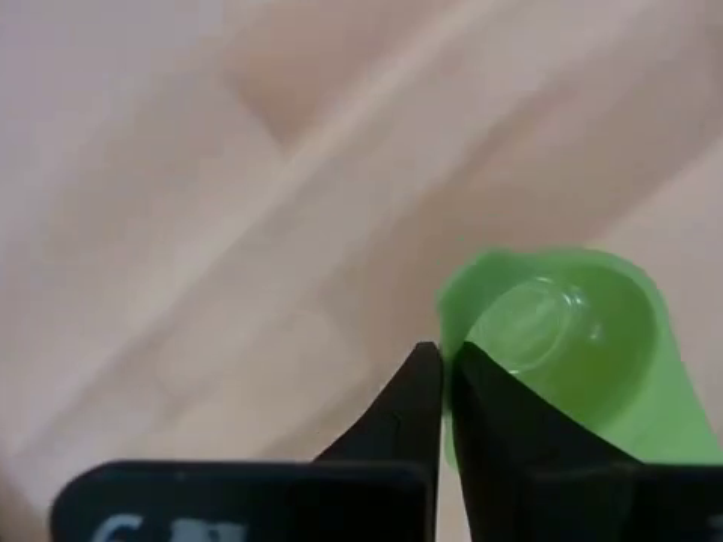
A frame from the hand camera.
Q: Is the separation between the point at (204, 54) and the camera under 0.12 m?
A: No.
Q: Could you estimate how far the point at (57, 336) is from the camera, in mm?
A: Approx. 184 mm.
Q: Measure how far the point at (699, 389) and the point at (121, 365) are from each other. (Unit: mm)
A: Approx. 209 mm.
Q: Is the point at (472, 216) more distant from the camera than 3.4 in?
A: Yes.
